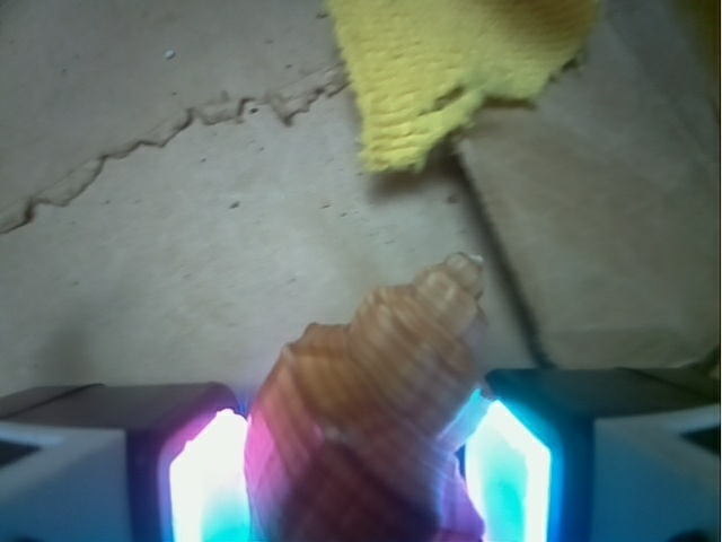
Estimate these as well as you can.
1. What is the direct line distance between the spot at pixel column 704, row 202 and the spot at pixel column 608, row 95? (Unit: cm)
roughly 3.0cm
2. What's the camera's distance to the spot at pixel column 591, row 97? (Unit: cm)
roughly 7.5cm
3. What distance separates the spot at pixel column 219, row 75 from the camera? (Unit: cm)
roughly 7.3cm
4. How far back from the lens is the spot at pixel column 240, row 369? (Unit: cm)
roughly 6.5cm
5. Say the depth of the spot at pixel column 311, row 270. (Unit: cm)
roughly 6.8cm
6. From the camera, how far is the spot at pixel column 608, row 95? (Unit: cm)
roughly 7.5cm
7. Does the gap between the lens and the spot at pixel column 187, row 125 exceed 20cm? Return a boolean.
false
